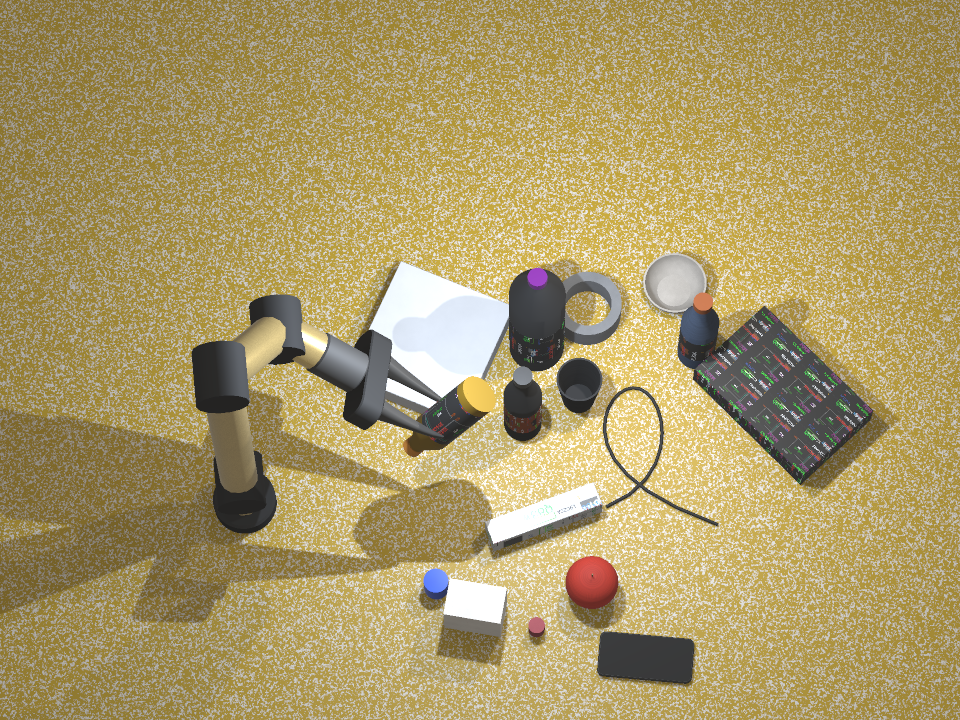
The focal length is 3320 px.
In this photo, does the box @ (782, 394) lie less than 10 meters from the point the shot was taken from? Yes.
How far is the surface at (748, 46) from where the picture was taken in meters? 5.49
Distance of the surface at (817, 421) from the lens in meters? 5.22
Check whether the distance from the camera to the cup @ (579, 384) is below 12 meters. Yes.
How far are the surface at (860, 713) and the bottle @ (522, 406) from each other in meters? 0.70
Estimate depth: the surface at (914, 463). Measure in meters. 5.25
